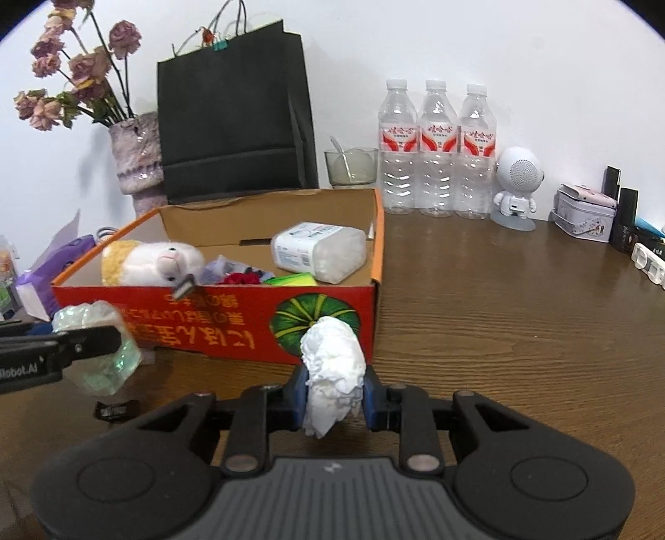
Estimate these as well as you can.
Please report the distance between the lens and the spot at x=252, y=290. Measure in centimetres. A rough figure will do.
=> 18
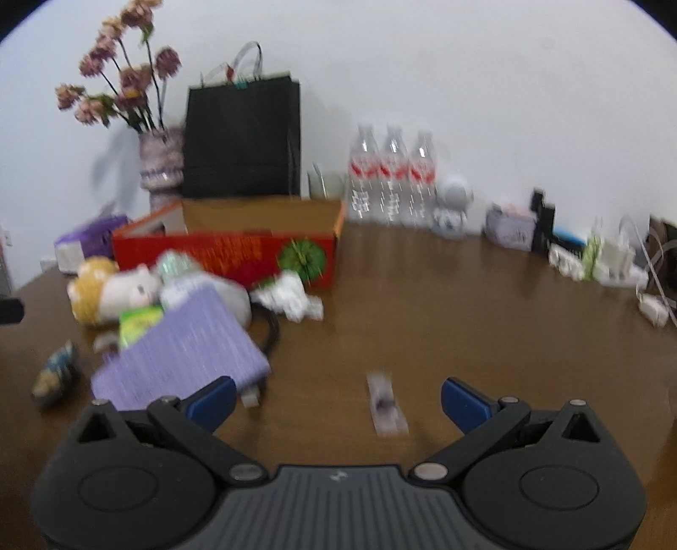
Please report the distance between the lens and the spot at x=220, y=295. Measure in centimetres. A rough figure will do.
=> 27
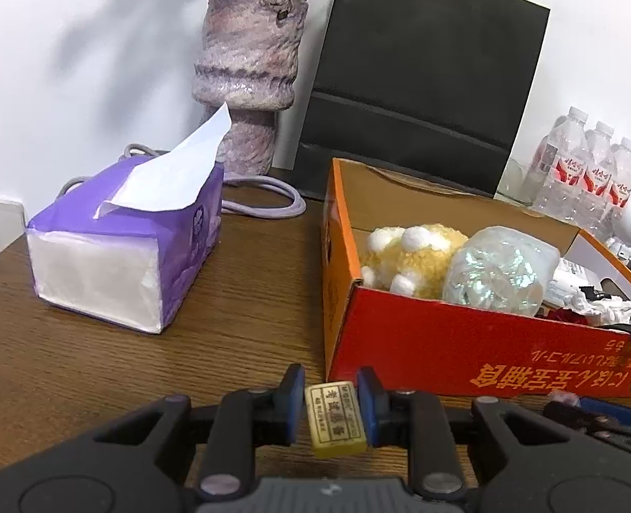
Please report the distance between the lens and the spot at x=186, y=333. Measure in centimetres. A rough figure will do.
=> 22
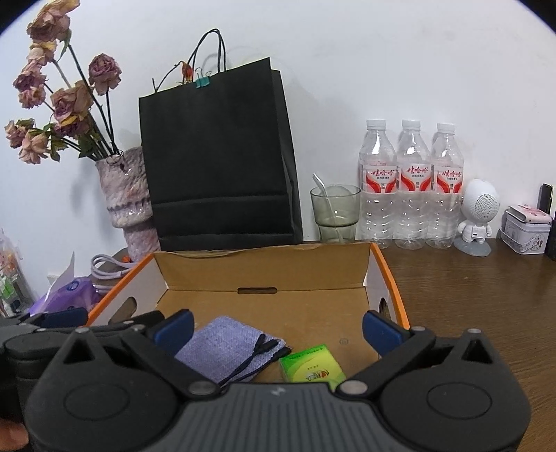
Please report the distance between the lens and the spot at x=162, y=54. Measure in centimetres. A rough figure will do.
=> 38
